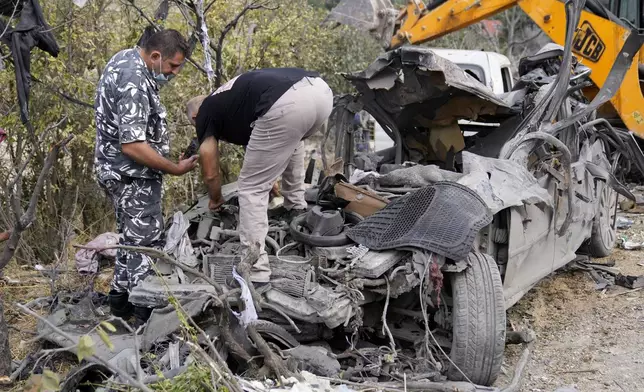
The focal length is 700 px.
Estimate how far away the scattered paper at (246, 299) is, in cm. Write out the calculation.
Edge pixels: (233, 268), (249, 325)
True size ≈ 29.6 cm
Size in pixels = √((249 − 233)² + (325 − 268)²) = 59 px
Depth = focal length × true size ÷ size in pixels = 700 × 29.6 ÷ 59 = 351.2 cm
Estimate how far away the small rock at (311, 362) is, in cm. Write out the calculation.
Edge pixels: (284, 356), (339, 364)
True size ≈ 29.6 cm
Size in pixels = √((339 − 284)² + (364 − 356)²) = 56 px
Depth = focal length × true size ÷ size in pixels = 700 × 29.6 ÷ 56 = 370.0 cm
